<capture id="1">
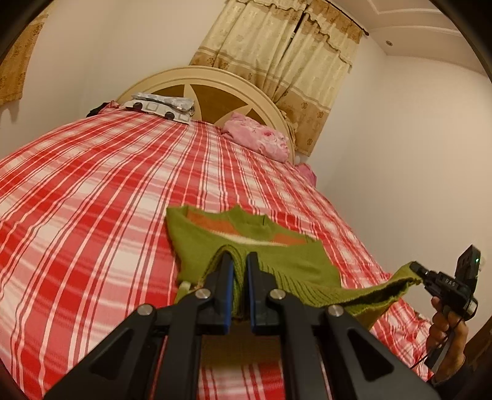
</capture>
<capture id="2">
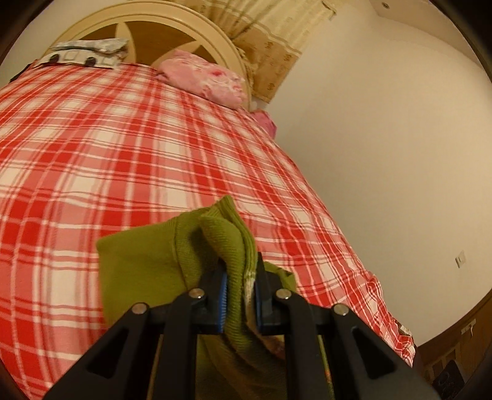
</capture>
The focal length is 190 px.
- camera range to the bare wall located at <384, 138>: 1.064 metres
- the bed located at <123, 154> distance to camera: 0.300 metres
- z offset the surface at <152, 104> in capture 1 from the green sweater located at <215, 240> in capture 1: 0.779 metres
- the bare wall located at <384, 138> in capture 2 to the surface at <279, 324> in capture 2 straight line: 1.608 metres
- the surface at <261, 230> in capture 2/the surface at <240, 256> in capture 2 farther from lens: the surface at <261, 230> in capture 2
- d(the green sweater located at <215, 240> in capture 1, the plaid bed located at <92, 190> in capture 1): 0.304 metres
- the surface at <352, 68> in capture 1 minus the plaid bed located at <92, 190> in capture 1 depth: 1.083 metres
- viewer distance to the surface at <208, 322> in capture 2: 0.062 metres
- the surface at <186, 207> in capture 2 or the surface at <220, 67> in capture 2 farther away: the surface at <220, 67> in capture 2
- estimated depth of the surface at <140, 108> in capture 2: 0.453 metres
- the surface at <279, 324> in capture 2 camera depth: 0.063 metres
